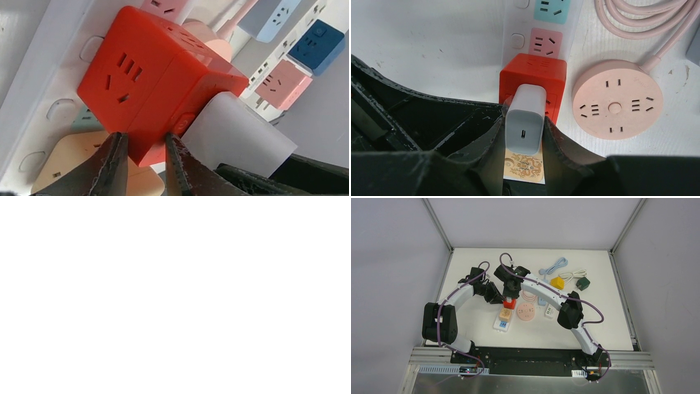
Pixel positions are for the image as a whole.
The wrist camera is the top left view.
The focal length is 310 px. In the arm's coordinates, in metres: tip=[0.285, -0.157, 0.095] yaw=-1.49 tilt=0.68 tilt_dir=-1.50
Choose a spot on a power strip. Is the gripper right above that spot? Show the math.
Power strip: pixel (56, 62)
Spot straight below the gripper: (130, 120)
Offset right in the picture ≈ -0.014 m
Offset up in the picture ≈ 0.019 m
Picture right, in the arm's axes = (cos(yaw), sin(yaw)) = (cos(-1.49), sin(-1.49)) = (0.081, -0.997)
Picture up, in the arm's axes = (-sin(yaw), cos(yaw)) = (0.997, 0.081)
Move = offset right × picture right + offset up × picture up = -0.014 × (0.081, -0.997) + 0.019 × (0.997, 0.081) = (0.018, 0.015) m
Target = tip + move = (0.285, -0.157) + (0.018, 0.015) = (0.303, -0.142) m
Distance to move = √(0.018² + 0.015²) = 0.023 m
Lined up (within 0.02 m)? 0.023 ≥ 0.02, so no
